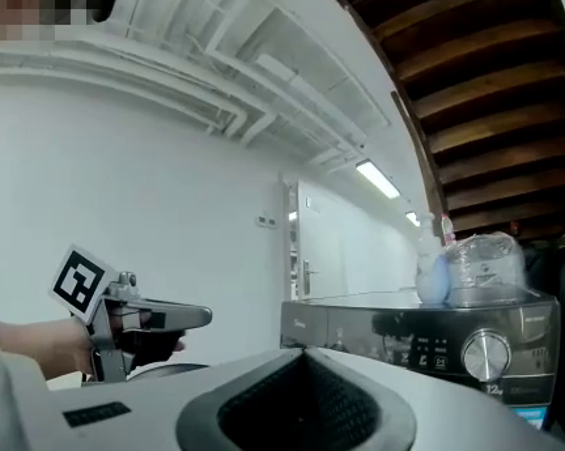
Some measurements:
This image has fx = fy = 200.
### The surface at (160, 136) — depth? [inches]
approx. 55.6 inches

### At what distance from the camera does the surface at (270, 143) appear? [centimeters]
approx. 212.8 centimeters

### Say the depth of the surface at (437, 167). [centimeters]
approx. 120.2 centimeters

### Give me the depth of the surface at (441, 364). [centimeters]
approx. 17.7 centimeters

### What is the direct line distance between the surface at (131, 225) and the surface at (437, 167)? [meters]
approx. 2.178 meters

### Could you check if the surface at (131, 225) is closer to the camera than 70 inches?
yes

